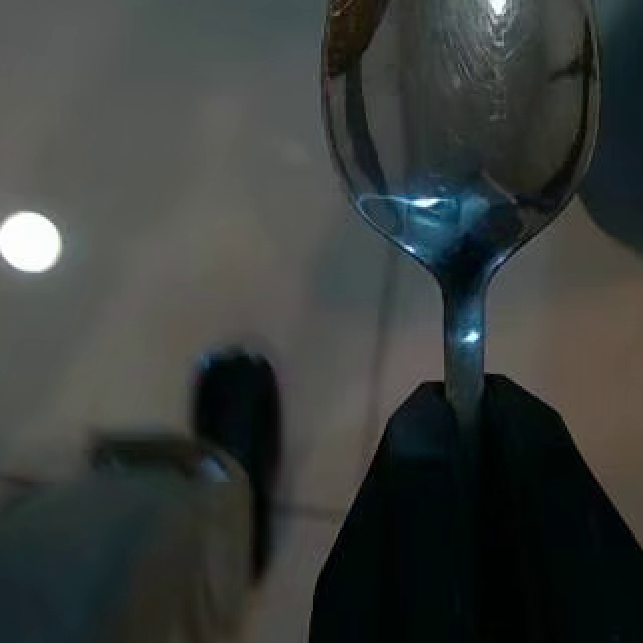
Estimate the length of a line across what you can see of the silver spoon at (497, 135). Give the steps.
Real size ≈ 4.0 cm
Edges: (326, 135), (593, 135)
Size in the image = 593 - 326 = 267 px
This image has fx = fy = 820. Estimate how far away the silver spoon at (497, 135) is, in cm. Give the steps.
Depth = focal length * real size / size in the image = 820 * 4.0 / 267 = 12.3 cm
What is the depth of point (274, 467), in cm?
64.9
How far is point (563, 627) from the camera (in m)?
0.067
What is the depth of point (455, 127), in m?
0.116
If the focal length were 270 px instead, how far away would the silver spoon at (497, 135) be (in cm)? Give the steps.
Depth = focal length * real size / size in the image = 270 * 4.0 / 267 = 4.0 cm
